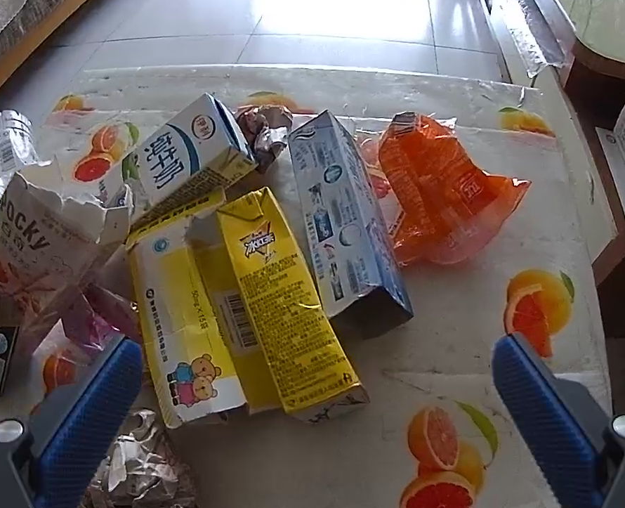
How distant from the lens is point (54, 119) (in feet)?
1.319

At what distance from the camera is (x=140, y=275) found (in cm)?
24.2

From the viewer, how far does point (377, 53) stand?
1.185 m

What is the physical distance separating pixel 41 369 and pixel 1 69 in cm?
126.3

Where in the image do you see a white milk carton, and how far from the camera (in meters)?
(188,161), 0.262 meters

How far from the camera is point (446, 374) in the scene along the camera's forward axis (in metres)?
0.248

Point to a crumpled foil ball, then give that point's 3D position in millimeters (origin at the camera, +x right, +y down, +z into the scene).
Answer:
[142, 485], at (-77, 107, 166)

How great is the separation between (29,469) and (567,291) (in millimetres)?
313

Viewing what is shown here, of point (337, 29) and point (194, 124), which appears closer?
point (194, 124)

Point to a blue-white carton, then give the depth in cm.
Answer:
(342, 218), 24.9 cm

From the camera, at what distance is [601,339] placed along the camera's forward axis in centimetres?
24.8

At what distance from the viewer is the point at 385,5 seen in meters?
1.362

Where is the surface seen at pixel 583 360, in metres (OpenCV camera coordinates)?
(0.179, 0.075, 0.241)

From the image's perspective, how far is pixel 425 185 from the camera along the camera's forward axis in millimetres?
276

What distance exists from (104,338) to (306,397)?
133 millimetres

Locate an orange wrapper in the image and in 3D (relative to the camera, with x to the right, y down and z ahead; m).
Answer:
(433, 197), at (0.080, -0.037, 0.276)

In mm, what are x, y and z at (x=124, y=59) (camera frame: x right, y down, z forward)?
(-638, -640, 1249)

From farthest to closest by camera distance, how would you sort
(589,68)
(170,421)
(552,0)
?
(552,0), (589,68), (170,421)

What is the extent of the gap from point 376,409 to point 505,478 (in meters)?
0.090

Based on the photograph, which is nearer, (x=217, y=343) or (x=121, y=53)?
(x=217, y=343)

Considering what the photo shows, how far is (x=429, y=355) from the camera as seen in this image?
25.6 centimetres
